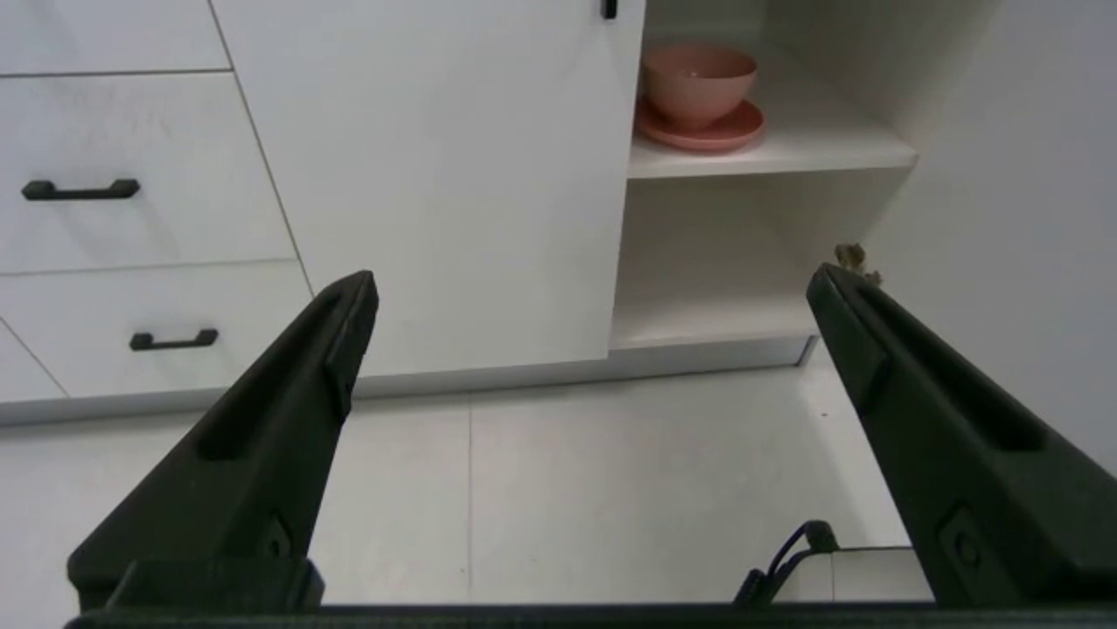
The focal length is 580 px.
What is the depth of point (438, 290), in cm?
73.0
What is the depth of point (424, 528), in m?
0.775
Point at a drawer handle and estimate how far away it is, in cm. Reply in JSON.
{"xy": [41, 191], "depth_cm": 58.3}
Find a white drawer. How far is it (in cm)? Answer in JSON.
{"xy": [95, 130], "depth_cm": 56.4}
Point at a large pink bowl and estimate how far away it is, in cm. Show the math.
Position in the image: (692, 81)
Edges: (646, 87), (747, 87)
Size in the image = 747 - 646 = 101 px
Actual size ~ 12.4 cm
Depth = focal length * actual size / size in the image = 580 * 12.4 / 101 = 71.2 cm
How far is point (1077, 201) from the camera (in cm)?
55.2
